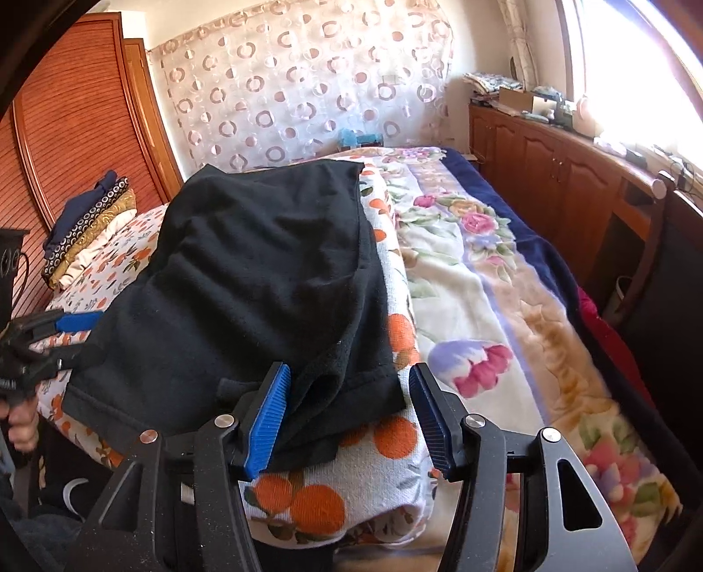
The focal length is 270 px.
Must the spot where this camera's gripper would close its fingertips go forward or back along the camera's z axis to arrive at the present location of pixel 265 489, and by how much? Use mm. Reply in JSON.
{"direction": "back", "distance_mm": 25}

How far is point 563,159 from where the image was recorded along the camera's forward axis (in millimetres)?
879

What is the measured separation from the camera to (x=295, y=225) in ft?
0.632

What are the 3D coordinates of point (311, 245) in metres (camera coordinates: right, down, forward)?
(-0.026, -0.036, 0.184)

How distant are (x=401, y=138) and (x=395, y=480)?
213.6 cm

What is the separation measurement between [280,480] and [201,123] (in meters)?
2.352

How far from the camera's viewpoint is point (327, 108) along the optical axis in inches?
64.26

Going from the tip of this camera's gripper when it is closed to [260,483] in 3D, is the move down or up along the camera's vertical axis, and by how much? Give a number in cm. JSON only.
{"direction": "down", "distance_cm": 5.5}

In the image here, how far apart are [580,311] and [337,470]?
601 mm

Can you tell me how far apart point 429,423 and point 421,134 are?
2151mm

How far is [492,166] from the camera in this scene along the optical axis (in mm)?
1539

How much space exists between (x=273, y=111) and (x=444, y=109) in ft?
4.159

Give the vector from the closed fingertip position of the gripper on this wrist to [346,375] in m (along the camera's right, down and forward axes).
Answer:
(-0.003, 0.000, -0.004)

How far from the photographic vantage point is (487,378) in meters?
0.393

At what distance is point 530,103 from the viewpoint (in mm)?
1008

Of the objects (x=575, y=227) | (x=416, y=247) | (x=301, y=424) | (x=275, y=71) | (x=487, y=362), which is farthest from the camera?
(x=275, y=71)

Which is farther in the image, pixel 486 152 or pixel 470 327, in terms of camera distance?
pixel 486 152

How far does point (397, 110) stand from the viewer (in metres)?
1.631

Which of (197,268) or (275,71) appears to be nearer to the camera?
(197,268)

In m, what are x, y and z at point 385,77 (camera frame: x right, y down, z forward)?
(0.254, -1.559, 1.460)

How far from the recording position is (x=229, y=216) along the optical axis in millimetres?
188

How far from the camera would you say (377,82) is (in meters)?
1.487

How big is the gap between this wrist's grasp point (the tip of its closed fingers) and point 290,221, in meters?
0.122

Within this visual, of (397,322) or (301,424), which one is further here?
(397,322)

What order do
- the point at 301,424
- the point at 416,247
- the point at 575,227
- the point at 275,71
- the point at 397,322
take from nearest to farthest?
the point at 301,424
the point at 397,322
the point at 416,247
the point at 575,227
the point at 275,71

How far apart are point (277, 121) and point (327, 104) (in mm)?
387

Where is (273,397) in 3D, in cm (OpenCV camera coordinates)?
(-2.8, 3.7, 9.3)
